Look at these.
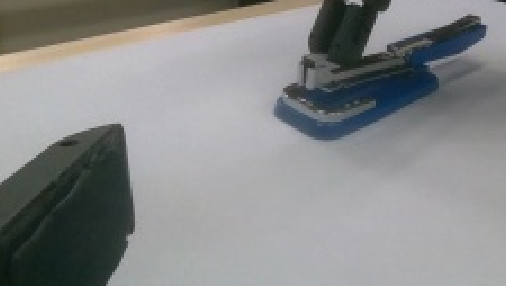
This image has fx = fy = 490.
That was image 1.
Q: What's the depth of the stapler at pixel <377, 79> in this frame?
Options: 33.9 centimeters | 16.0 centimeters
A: 33.9 centimeters
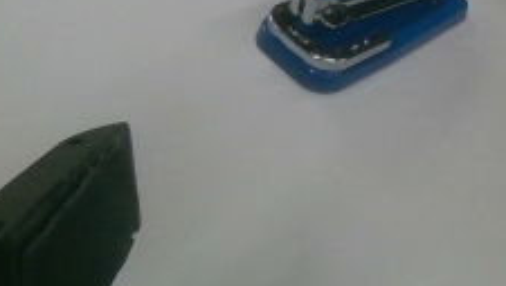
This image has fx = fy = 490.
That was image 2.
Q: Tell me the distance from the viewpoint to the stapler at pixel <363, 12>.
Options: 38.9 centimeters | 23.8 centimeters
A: 23.8 centimeters
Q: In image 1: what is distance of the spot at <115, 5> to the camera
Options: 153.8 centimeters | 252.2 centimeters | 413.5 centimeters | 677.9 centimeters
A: 153.8 centimeters
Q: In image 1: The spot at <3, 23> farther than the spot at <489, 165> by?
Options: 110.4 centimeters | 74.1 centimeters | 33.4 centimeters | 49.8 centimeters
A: 110.4 centimeters
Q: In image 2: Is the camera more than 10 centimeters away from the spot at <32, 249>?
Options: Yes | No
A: No
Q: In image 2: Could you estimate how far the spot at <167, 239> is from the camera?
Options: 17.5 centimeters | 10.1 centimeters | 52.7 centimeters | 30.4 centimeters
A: 17.5 centimeters
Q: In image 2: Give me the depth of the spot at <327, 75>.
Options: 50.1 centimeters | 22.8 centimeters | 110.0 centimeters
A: 22.8 centimeters
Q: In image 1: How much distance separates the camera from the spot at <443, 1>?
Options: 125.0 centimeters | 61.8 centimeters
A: 61.8 centimeters
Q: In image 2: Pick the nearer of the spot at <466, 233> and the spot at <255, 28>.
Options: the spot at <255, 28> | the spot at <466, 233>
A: the spot at <466, 233>
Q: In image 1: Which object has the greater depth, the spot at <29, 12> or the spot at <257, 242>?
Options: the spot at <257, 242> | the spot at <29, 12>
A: the spot at <29, 12>
